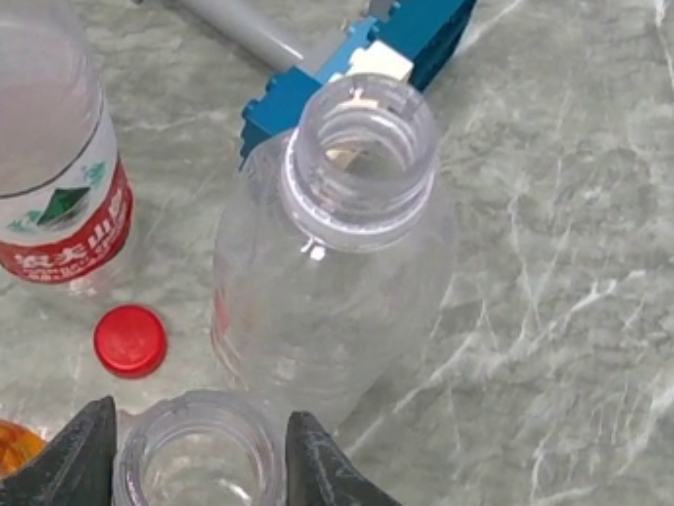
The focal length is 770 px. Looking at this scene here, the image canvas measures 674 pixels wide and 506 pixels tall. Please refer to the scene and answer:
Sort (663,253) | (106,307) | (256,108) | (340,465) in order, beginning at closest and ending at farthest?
(340,465), (256,108), (106,307), (663,253)

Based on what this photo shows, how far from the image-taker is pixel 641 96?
419 millimetres

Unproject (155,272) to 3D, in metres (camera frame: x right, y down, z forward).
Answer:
(-0.084, 0.009, 0.348)

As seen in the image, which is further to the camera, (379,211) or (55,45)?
(55,45)

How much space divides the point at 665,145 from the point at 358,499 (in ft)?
1.184

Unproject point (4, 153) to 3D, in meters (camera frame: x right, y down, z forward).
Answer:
(-0.091, -0.028, 0.205)

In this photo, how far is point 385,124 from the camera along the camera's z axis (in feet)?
0.511

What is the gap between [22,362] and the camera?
1.063ft

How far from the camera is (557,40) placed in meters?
0.424

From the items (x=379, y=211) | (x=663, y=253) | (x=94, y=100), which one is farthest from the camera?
(x=663, y=253)

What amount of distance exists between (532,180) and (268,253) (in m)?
0.240

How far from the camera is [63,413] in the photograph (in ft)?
1.046

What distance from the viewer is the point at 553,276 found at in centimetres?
37.5

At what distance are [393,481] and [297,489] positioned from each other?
0.228 metres

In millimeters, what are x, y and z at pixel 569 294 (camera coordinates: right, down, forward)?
(108, 20, 374)

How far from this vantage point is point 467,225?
379 mm

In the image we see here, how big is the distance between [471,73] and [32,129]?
0.852 ft

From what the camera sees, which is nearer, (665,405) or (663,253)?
(665,405)

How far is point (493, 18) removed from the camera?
1.390ft

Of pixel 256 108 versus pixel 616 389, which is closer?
pixel 256 108

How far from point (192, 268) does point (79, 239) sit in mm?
91

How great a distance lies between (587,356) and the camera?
36.3cm

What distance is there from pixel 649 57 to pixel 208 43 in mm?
228
